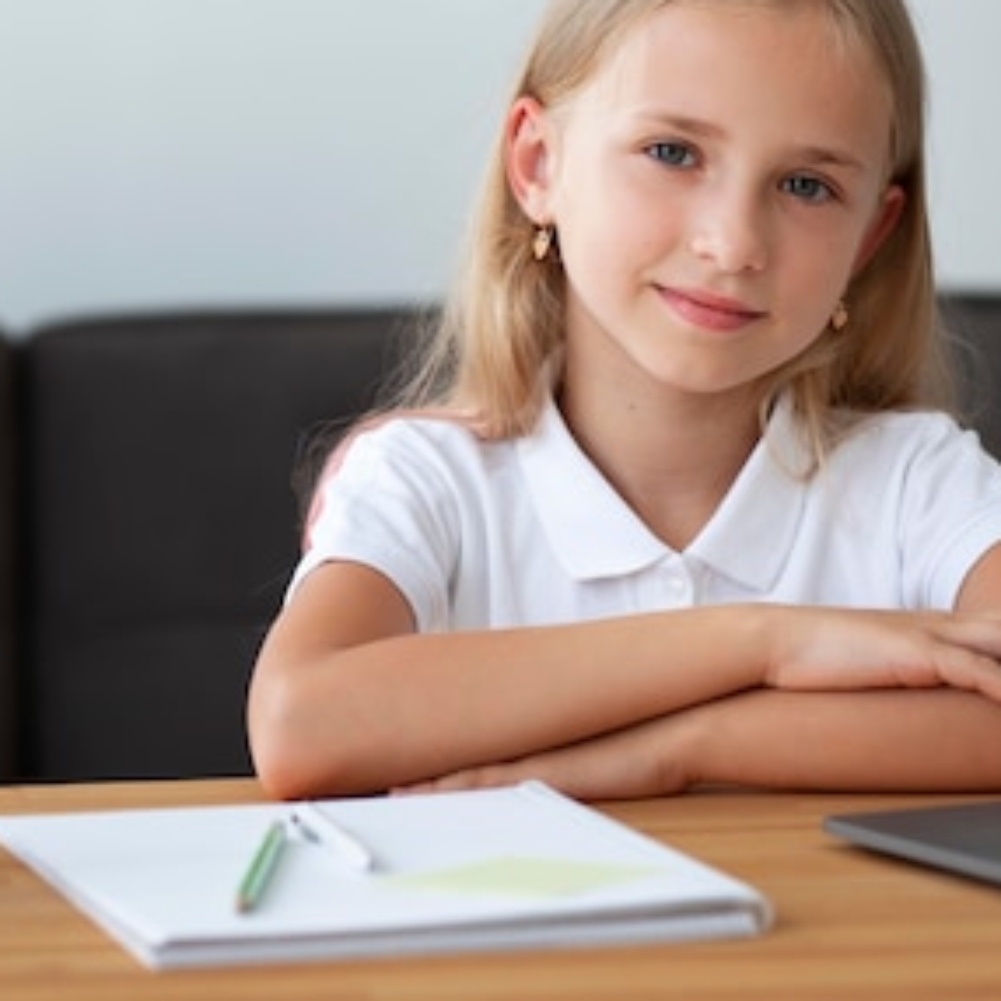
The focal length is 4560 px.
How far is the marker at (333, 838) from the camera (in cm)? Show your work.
Opposite edges: (292, 806), (375, 869)
Physical size parallel to the image plane ≈ 4.0 cm
Size in pixels = sqrt((375 - 292)^2 + (869 - 806)^2) = 104 px
Depth = focal length * physical size / size in pixels = 4560 * 4.0 / 104 = 175.4 cm
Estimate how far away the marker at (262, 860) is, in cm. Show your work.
Opposite edges: (285, 818), (239, 915)
Physical size parallel to the image plane ≈ 4.0 cm
Size in pixels = sqrt((285 - 239)^2 + (915 - 818)^2) = 107 px
Depth = focal length * physical size / size in pixels = 4560 * 4.0 / 107 = 170.5 cm
